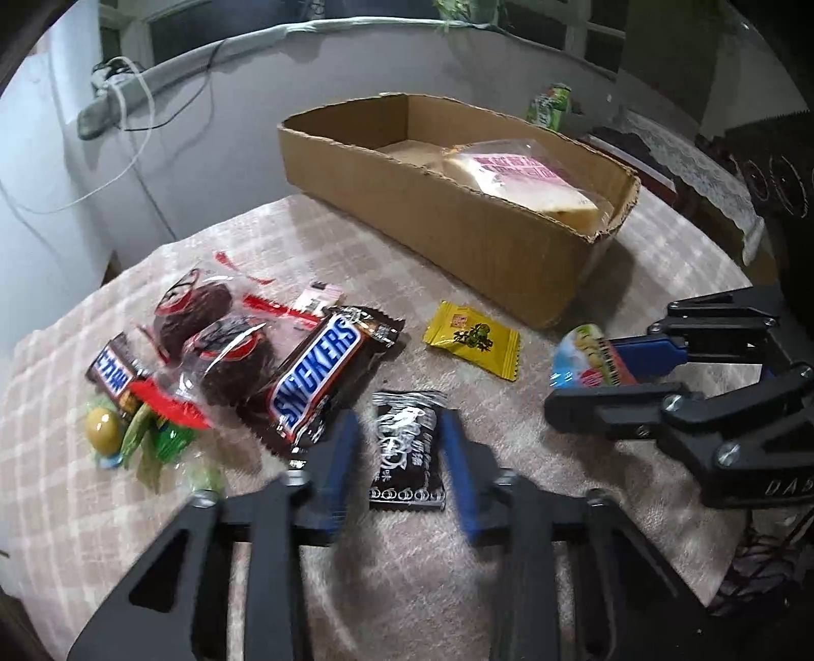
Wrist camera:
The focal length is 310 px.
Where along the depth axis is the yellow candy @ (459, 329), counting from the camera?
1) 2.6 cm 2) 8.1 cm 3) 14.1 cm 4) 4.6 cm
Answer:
3
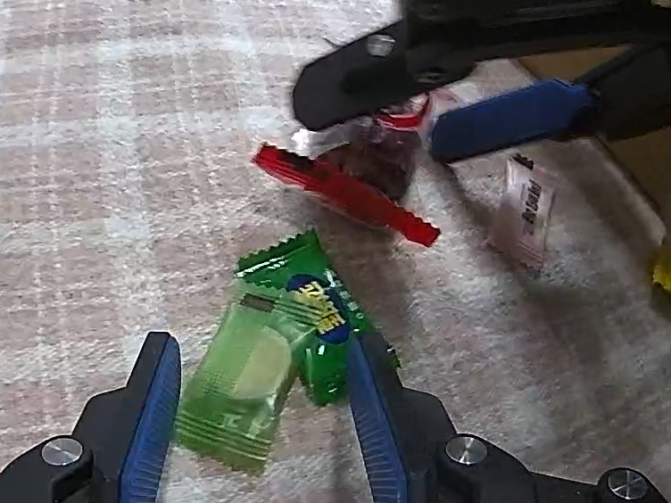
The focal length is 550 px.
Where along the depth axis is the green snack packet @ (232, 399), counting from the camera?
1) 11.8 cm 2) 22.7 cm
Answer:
1
